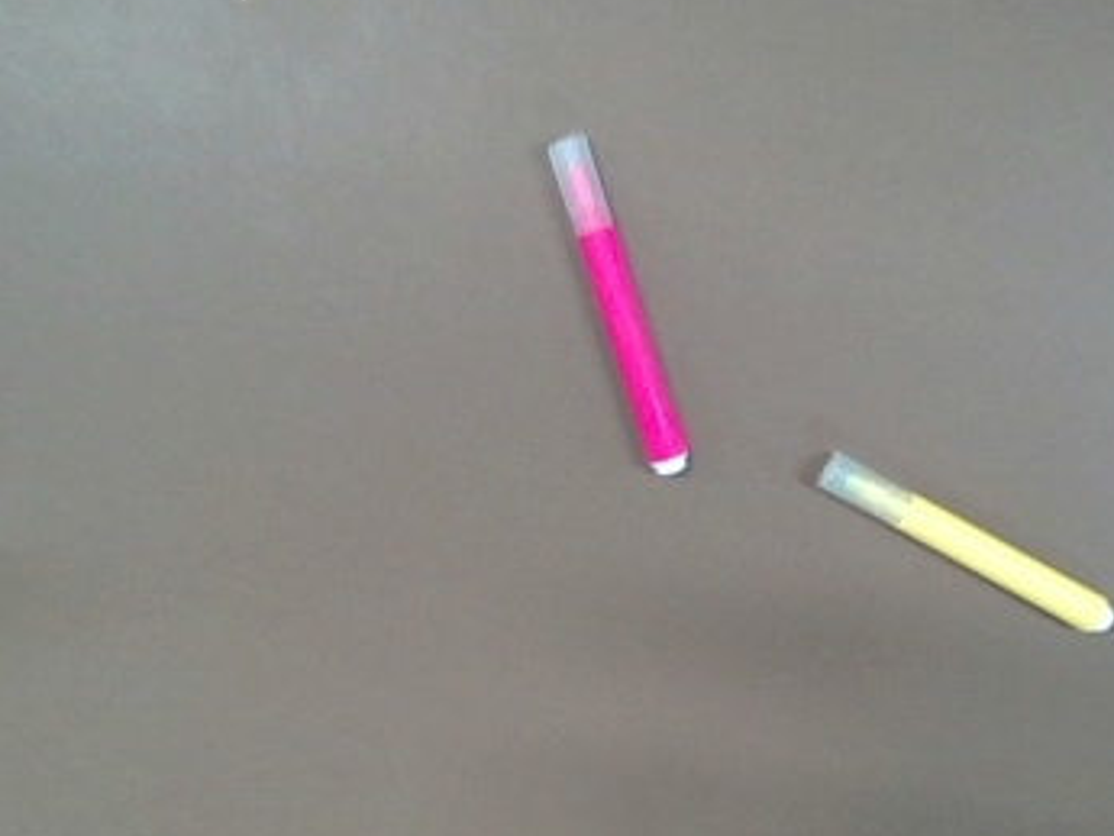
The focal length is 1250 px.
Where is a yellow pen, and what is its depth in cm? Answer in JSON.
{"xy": [970, 547], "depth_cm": 49.9}
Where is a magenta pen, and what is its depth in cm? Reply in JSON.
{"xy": [621, 308], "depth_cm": 47.5}
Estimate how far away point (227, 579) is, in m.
0.501
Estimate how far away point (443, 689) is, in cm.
51.1
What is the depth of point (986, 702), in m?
0.518
